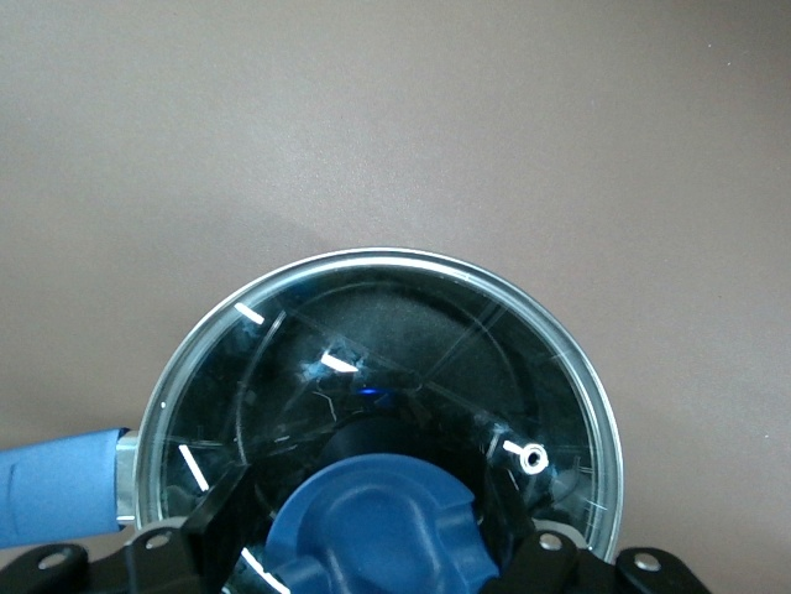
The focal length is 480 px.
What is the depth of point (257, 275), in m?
0.25
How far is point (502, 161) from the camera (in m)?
0.25
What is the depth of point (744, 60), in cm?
25.0
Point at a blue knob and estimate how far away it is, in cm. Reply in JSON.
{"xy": [377, 526], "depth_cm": 13.0}
